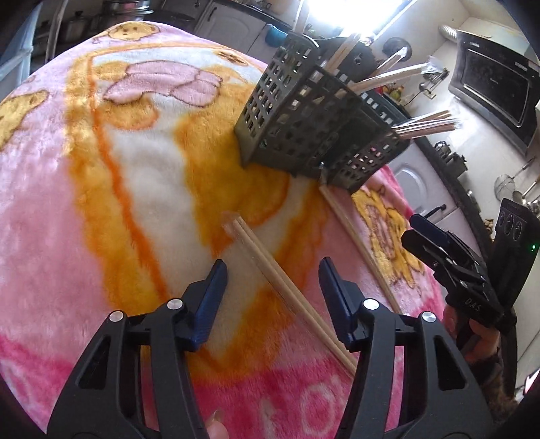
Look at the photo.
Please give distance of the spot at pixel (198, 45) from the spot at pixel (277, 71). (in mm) About 354 millimeters
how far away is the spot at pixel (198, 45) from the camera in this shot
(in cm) About 33.0 centimeters
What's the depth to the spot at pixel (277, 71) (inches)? About 5.9 inches
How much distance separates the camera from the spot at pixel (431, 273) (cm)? About 33.3 centimeters
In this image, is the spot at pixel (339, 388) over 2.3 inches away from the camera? Yes
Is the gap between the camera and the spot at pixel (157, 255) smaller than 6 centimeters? No
